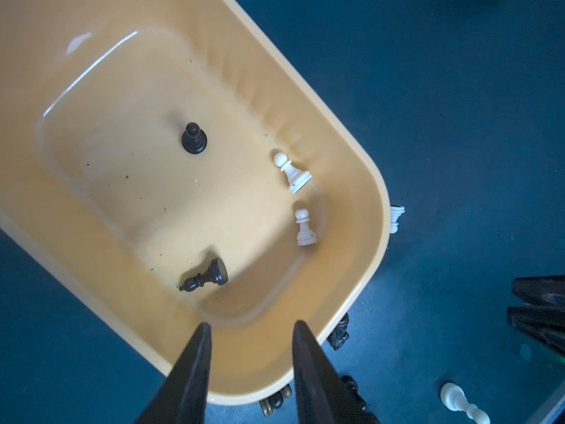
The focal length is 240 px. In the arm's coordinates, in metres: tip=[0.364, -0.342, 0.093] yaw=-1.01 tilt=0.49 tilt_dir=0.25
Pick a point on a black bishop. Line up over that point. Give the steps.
Black bishop: pixel (205, 277)
Where the gripper would land: (232, 275)
Gap right in the image ≈ -0.021 m
Gap up in the image ≈ 0.001 m
Image right, in the arm's axes = (cos(yaw), sin(yaw)) = (cos(-1.01), sin(-1.01)) = (0.532, -0.847)
Image up, in the arm's axes = (-sin(yaw), cos(yaw)) = (0.847, 0.532)
Move = gap right × image right + gap up × image up = -0.021 × (0.532, -0.847) + 0.001 × (0.847, 0.532) = (-0.010, 0.018) m
Goal = tip + move = (0.364, -0.342) + (-0.010, 0.018) = (0.354, -0.324) m
Distance to move = √((-0.010)² + 0.018²) = 0.021 m
Lined up before the move (within 0.02 m)? 0.021 ≥ 0.02, so no
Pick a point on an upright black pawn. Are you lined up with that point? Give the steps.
Upright black pawn: pixel (194, 139)
Where the gripper would land: (232, 275)
Gap right in the image ≈ -0.028 m
Gap up in the image ≈ 0.096 m
Image right, in the arm's axes = (cos(yaw), sin(yaw)) = (cos(-1.01), sin(-1.01)) = (0.532, -0.847)
Image up, in the arm's axes = (-sin(yaw), cos(yaw)) = (0.847, 0.532)
Move = gap right × image right + gap up × image up = -0.028 × (0.532, -0.847) + 0.096 × (0.847, 0.532) = (0.066, 0.075) m
Goal = tip + move = (0.364, -0.342) + (0.066, 0.075) = (0.430, -0.267) m
Distance to move = √(0.066² + 0.075²) = 0.100 m
Lined up (within 0.02 m)? 0.100 ≥ 0.02, so no
